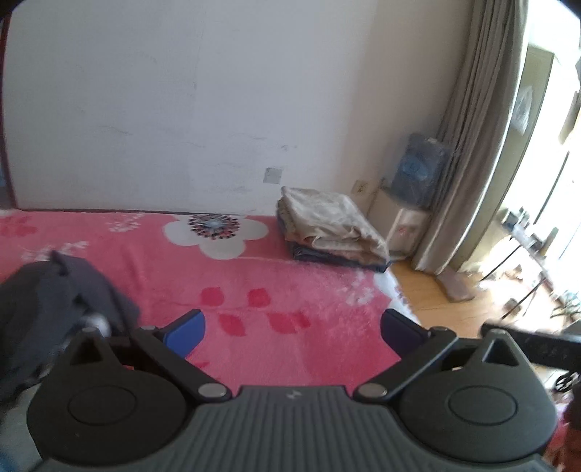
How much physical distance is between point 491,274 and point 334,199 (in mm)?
1767

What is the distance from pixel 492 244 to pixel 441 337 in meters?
1.983

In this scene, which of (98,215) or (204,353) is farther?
(98,215)

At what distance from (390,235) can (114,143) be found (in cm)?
164.4

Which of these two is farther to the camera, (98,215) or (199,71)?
(199,71)

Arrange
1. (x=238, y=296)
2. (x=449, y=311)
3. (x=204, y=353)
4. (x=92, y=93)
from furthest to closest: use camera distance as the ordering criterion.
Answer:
(x=449, y=311) > (x=92, y=93) > (x=238, y=296) > (x=204, y=353)

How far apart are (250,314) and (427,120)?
1512 mm

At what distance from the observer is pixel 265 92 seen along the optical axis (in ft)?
3.763

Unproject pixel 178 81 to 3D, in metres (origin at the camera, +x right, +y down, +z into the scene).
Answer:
(-0.552, -0.769, 1.022)

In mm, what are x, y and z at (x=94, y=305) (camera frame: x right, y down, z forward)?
(-297, 96, 306)

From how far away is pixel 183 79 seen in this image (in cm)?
102.1

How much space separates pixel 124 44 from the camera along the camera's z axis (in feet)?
2.670

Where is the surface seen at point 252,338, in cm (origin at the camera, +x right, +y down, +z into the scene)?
(-6.8, 16.4, 42.2)

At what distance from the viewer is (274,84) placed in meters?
1.129

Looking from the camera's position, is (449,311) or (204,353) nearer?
(204,353)

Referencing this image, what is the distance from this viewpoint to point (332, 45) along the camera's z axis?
3.396 feet

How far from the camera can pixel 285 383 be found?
369 mm

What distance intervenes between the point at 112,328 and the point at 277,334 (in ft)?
0.898

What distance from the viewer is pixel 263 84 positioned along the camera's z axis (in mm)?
1121

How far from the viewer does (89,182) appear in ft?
3.939

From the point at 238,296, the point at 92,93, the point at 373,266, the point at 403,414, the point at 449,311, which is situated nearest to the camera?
the point at 403,414

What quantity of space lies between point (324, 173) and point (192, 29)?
106.9 cm

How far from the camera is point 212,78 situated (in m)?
1.053
